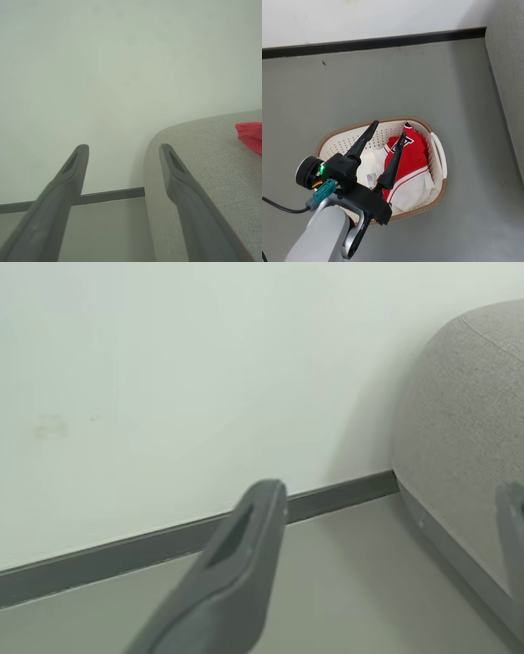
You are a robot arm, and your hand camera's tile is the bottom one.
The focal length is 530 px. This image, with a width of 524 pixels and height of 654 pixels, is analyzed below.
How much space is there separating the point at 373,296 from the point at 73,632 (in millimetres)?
481

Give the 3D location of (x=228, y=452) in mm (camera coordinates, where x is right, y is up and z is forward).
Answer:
(-35, 5, 636)

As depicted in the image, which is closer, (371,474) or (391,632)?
(391,632)

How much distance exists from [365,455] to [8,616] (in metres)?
0.454

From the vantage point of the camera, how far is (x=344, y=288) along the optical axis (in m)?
0.556

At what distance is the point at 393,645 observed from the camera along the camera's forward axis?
57.3 centimetres

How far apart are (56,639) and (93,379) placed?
27.2cm

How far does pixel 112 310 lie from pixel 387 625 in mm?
435

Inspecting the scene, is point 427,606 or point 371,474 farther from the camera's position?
point 371,474

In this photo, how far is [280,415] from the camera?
63.0 cm

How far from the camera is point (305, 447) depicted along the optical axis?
67.6 cm

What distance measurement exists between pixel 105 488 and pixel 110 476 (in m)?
0.017

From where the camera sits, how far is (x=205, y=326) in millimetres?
534

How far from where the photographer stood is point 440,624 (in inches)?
23.41

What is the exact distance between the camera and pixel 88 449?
56.9 cm

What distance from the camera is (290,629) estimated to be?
1.947ft

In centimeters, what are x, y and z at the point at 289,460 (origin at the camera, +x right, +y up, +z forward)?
(3.8, -0.3, 67.8)

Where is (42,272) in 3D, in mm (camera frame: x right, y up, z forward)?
(-167, 145, 460)

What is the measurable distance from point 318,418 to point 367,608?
9.47 inches

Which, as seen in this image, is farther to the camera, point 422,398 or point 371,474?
point 371,474

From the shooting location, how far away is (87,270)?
1.542 ft
